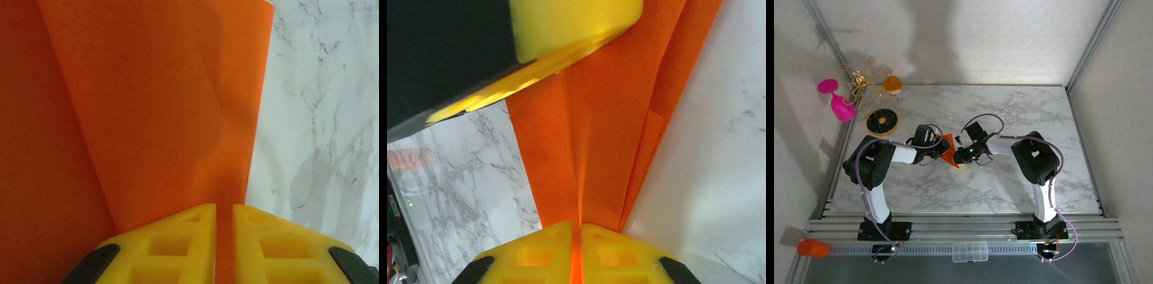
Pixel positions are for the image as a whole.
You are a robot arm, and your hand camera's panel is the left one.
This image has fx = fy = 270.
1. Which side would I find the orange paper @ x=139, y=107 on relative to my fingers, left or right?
left
